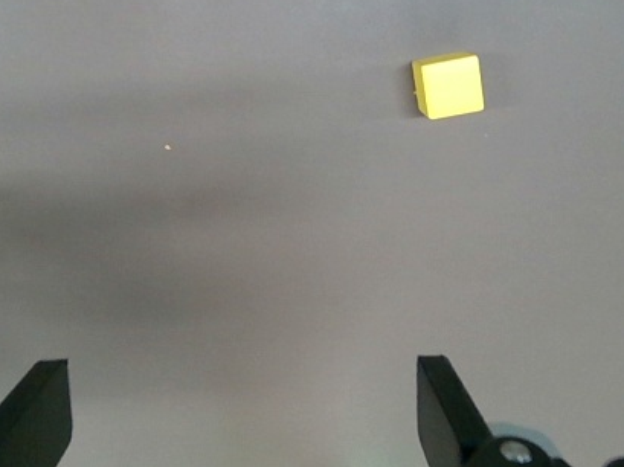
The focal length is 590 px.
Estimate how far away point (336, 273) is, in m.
0.60
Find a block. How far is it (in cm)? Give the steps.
Position in the image: (447, 78)
Opposite edges: (444, 56), (452, 115)
Size in the image = √((452 − 444)² + (115 − 56)²) = 60 px
Actual size ≈ 5.2 cm
Depth = focal length × actual size ÷ size in the image = 590 × 5.2 ÷ 60 = 51.1 cm
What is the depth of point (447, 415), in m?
0.12
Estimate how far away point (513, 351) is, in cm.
61.4
